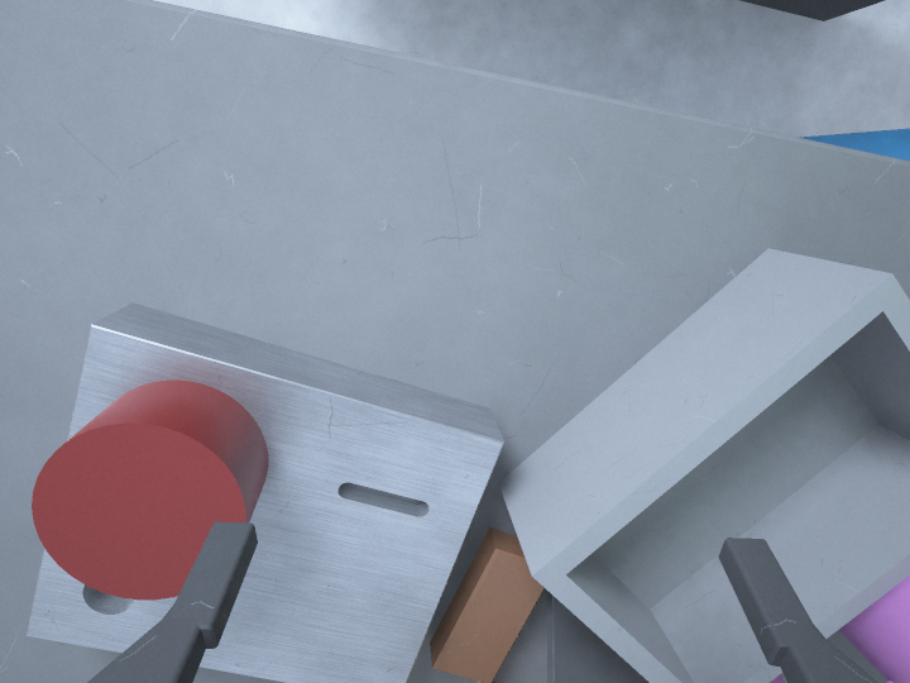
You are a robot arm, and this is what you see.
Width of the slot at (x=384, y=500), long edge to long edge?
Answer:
0.6 cm
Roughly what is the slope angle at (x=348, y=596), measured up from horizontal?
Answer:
0°
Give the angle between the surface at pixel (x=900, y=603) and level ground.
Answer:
90°
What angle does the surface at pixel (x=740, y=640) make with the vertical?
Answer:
0°
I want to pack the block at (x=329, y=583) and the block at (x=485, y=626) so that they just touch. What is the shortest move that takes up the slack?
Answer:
1.3 cm
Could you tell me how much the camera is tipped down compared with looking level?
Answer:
72°
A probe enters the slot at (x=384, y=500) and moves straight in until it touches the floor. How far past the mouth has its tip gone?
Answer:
0.8 cm
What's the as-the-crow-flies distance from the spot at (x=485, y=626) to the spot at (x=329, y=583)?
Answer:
7.1 cm
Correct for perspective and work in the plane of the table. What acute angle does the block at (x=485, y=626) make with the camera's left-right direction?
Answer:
65°
